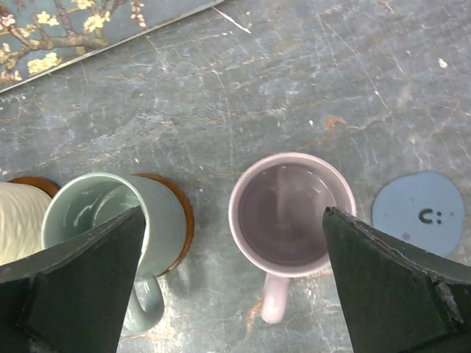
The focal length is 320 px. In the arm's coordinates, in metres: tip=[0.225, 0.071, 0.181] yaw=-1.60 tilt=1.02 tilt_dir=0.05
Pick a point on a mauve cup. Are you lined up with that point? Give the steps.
Mauve cup: pixel (291, 185)
Where the gripper would land if lowered straight down: (254, 215)
Error right in the image: about 0.034 m
Error up in the image: about 0.029 m
Image right, in the arm's axes = (cos(yaw), sin(yaw)) = (cos(-1.60), sin(-1.60)) = (-0.029, -1.000)
Image up, in the arm's axes = (-sin(yaw), cos(yaw)) = (1.000, -0.029)
Move = error right * image right + error up * image up = 0.034 * (-0.029, -1.000) + 0.029 * (1.000, -0.029) = (0.028, -0.035) m
Target = tip + move = (0.225, 0.071) + (0.028, -0.035) = (0.253, 0.036) m
Length of the move = sqrt(0.028^2 + (-0.035)^2) = 0.045 m
Lined up (within 0.02 m)? 0.045 >= 0.02, so no
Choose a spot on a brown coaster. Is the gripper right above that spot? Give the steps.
Brown coaster: pixel (188, 209)
Where the gripper would land if lowered straight down: (254, 215)
Error right in the image: about -0.069 m
Error up in the image: about 0.007 m
Image right, in the arm's axes = (cos(yaw), sin(yaw)) = (cos(-1.60), sin(-1.60)) = (-0.029, -1.000)
Image up, in the arm's axes = (-sin(yaw), cos(yaw)) = (1.000, -0.029)
Move = error right * image right + error up * image up = -0.069 * (-0.029, -1.000) + 0.007 * (1.000, -0.029) = (0.009, 0.069) m
Target = tip + move = (0.225, 0.071) + (0.009, 0.069) = (0.234, 0.140) m
Length of the move = sqrt(0.009^2 + 0.069^2) = 0.070 m
Lined up (within 0.02 m)? 0.070 >= 0.02, so no
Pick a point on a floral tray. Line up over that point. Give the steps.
Floral tray: pixel (18, 38)
Where the gripper would land if lowered straight down: (254, 215)
Error right in the image: about -0.283 m
Error up in the image: about 0.210 m
Image right, in the arm's axes = (cos(yaw), sin(yaw)) = (cos(-1.60), sin(-1.60)) = (-0.029, -1.000)
Image up, in the arm's axes = (-sin(yaw), cos(yaw)) = (1.000, -0.029)
Move = error right * image right + error up * image up = -0.283 * (-0.029, -1.000) + 0.210 * (1.000, -0.029) = (0.218, 0.277) m
Target = tip + move = (0.225, 0.071) + (0.218, 0.277) = (0.443, 0.348) m
Length of the move = sqrt(0.218^2 + 0.277^2) = 0.352 m
Lined up already (within 0.02 m)? 0.352 >= 0.02, so no
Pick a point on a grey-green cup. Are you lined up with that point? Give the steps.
Grey-green cup: pixel (98, 195)
Where the gripper would land if lowered straight down: (254, 215)
Error right in the image: about -0.146 m
Error up in the image: about 0.019 m
Image right, in the arm's axes = (cos(yaw), sin(yaw)) = (cos(-1.60), sin(-1.60)) = (-0.029, -1.000)
Image up, in the arm's axes = (-sin(yaw), cos(yaw)) = (1.000, -0.029)
Move = error right * image right + error up * image up = -0.146 * (-0.029, -1.000) + 0.019 * (1.000, -0.029) = (0.023, 0.145) m
Target = tip + move = (0.225, 0.071) + (0.023, 0.145) = (0.248, 0.216) m
Length of the move = sqrt(0.023^2 + 0.145^2) = 0.147 m
Lined up (within 0.02 m)? 0.147 >= 0.02, so no
